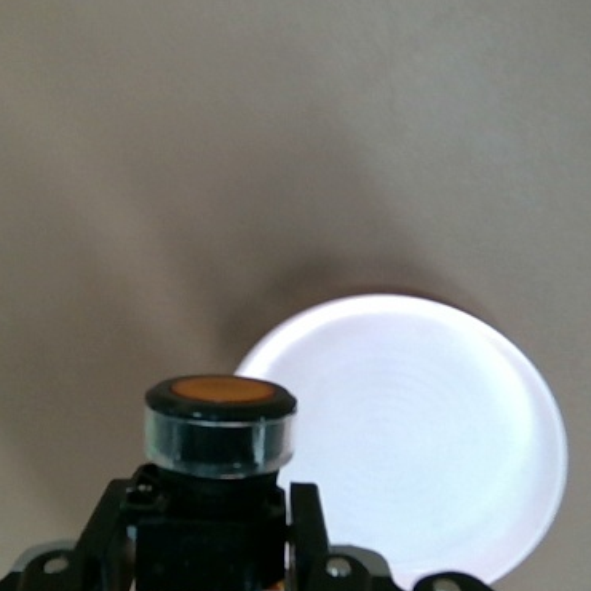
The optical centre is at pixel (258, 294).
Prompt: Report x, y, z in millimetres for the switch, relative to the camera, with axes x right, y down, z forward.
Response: (-8, 30, 125)

